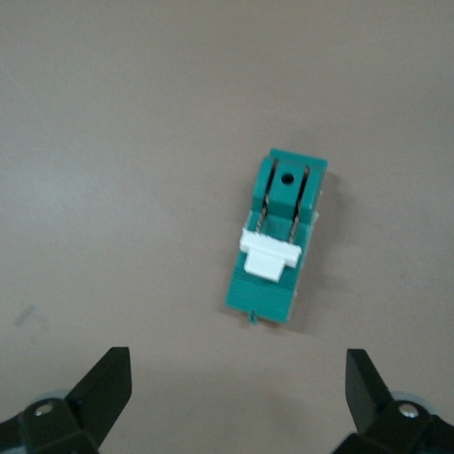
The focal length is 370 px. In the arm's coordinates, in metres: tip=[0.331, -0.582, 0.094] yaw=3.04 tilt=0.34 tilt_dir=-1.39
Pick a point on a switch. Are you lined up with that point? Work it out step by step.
Switch: pixel (282, 193)
Going straight down, the gripper lands at: (262, 350)
Error right in the image ≈ 0.020 m
Error up in the image ≈ 0.102 m
Image right, in the arm's axes = (cos(yaw), sin(yaw)) = (cos(3.04), sin(3.04)) = (-0.995, 0.101)
Image up, in the arm's axes = (-sin(yaw), cos(yaw)) = (-0.101, -0.995)
Move = error right · image right + error up · image up = 0.020 · (-0.995, 0.101) + 0.102 · (-0.101, -0.995) = (-0.030, -0.099) m
Target = tip + move = (0.331, -0.582) + (-0.030, -0.099) = (0.301, -0.681) m
Length of the move = √((-0.030)² + (-0.099)²) = 0.103 m
Lined up (within 0.02 m)? 0.103 ≥ 0.02, so no
